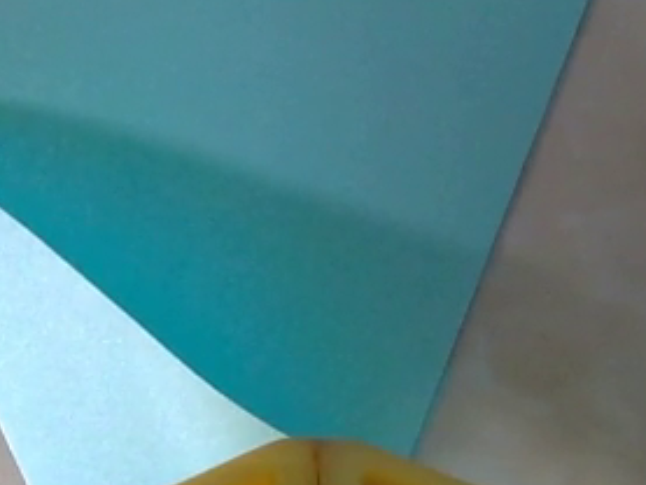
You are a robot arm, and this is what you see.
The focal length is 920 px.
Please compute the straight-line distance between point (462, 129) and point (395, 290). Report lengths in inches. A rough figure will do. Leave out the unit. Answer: 1
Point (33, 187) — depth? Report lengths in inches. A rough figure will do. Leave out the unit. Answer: 6
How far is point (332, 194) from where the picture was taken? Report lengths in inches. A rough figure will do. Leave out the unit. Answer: 5
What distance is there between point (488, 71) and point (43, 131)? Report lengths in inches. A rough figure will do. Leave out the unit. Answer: 3
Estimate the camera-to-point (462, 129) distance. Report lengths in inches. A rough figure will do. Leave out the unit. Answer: 5
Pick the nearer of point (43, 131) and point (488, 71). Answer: point (488, 71)
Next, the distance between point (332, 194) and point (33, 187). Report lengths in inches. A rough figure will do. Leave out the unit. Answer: 2
